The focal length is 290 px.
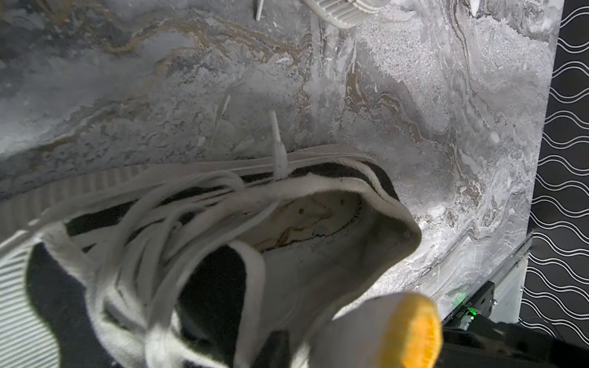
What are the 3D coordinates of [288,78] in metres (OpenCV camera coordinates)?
(-0.003, -0.065, 0.197)

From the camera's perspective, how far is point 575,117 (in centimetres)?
46.2

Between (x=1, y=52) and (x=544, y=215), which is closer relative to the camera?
(x=1, y=52)

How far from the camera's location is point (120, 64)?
0.150 m

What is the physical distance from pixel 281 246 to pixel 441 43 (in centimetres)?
24.2

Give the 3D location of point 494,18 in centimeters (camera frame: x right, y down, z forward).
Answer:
(23.6, -18.3, 31.9)

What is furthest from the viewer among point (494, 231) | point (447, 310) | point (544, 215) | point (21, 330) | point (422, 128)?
point (544, 215)

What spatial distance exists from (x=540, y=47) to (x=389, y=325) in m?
0.531

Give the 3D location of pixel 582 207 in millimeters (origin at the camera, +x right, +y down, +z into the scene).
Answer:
(530, 41, 479)

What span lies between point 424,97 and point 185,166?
0.230 metres

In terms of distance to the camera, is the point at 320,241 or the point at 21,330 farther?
the point at 320,241

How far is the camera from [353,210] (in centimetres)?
22.1

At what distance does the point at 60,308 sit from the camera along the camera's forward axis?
0.123m

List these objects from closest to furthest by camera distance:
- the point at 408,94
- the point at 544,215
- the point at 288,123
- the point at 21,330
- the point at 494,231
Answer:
the point at 21,330 < the point at 288,123 < the point at 408,94 < the point at 494,231 < the point at 544,215

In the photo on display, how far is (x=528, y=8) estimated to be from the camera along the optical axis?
14.24 inches

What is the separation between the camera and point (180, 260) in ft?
0.333

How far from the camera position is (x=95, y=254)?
0.117m

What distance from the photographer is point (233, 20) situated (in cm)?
17.2

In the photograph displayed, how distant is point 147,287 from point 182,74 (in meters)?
0.107

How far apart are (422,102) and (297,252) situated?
0.624ft

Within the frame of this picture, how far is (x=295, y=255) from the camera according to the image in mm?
198

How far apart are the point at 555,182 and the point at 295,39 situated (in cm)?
59.5
